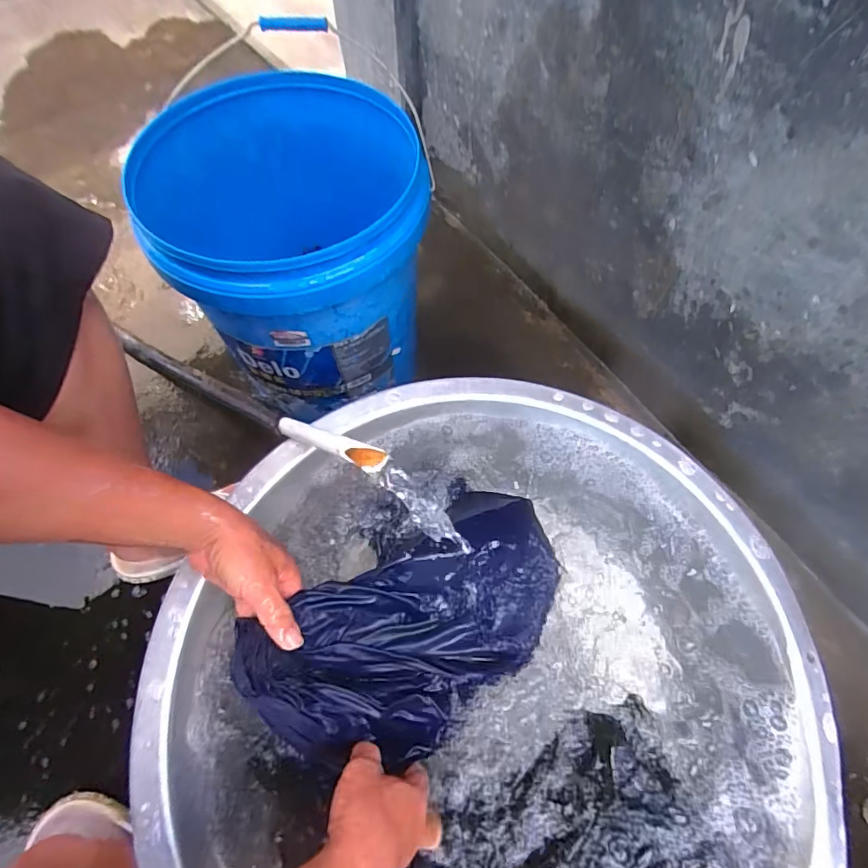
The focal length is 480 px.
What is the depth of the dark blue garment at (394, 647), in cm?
48.9
